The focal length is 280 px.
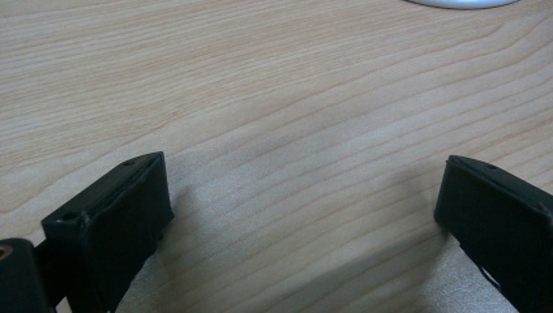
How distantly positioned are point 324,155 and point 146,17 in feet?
0.369

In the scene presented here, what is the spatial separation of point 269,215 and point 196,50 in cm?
8.5

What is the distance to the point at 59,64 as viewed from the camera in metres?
0.128

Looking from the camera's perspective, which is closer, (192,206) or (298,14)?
(192,206)

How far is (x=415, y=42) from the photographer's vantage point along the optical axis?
0.440 feet

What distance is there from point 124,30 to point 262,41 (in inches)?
2.67

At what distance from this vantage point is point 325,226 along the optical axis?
99mm

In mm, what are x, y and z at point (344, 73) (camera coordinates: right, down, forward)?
(30, -37, 126)

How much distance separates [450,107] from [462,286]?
7.0cm

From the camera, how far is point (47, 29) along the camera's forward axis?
13.7 cm

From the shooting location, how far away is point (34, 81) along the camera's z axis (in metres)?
0.124

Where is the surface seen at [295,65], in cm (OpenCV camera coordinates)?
(0.8, -4.1, 12.8)

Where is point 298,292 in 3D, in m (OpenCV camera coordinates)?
(0.007, 0.044, 0.090)

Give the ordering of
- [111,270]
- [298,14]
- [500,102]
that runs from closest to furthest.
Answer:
[111,270]
[500,102]
[298,14]

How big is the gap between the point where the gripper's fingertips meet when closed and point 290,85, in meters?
0.040

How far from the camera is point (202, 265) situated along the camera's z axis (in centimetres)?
9.4

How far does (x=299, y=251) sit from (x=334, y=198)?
23 millimetres

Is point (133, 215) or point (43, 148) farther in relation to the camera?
point (43, 148)

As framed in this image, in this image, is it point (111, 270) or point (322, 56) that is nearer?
point (111, 270)

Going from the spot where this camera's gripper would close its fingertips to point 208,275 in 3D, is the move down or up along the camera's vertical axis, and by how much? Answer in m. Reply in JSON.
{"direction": "down", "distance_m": 0.031}

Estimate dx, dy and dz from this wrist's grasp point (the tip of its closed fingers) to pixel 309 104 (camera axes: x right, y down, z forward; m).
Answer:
(0.004, -0.029, 0.006)

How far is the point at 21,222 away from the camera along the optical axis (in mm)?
99

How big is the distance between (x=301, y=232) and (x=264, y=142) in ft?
0.123

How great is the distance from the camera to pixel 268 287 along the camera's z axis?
9.1 cm

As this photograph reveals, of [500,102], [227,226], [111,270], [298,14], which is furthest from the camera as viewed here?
[298,14]

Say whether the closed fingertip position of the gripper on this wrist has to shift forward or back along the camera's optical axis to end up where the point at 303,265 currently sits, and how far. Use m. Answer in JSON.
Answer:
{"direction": "back", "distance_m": 0.020}

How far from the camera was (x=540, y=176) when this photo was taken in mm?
104
